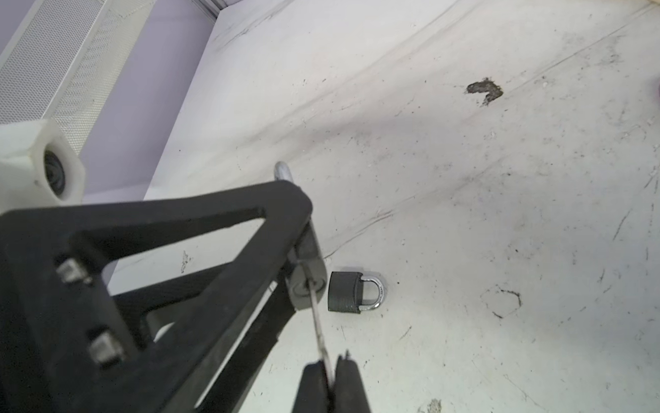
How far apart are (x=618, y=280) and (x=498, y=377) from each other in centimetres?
9.2

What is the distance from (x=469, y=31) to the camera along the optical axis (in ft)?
1.075

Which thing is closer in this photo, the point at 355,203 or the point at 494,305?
the point at 494,305

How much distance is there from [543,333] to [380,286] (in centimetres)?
11.3

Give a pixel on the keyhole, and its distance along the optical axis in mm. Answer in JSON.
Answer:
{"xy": [308, 282], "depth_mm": 117}

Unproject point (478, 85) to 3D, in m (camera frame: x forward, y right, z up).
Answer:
(0.302, 0.134, 0.103)

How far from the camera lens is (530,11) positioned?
0.299 m

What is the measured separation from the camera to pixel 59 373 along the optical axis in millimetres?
63

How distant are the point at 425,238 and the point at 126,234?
0.766 ft

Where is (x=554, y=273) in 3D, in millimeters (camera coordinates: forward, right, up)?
(227, 148, -40)

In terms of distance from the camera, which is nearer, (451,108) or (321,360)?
(321,360)

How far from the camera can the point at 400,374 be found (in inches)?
10.18

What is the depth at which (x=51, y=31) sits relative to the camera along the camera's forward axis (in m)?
0.465

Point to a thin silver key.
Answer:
(318,327)

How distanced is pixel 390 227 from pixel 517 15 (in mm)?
218

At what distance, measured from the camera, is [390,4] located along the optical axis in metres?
0.401

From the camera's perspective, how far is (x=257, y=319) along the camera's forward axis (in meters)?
0.124

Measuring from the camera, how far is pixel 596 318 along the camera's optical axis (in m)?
0.209

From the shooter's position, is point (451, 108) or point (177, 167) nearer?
point (451, 108)
